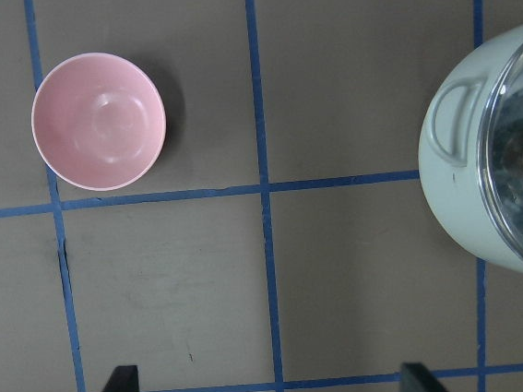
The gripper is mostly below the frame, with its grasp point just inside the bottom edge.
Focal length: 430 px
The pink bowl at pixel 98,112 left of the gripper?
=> Yep
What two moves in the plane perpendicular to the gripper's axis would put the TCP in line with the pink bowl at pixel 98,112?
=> Left 16.1 centimeters; up 14.3 centimeters
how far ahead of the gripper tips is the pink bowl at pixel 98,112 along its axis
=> Roughly 32.7 centimeters
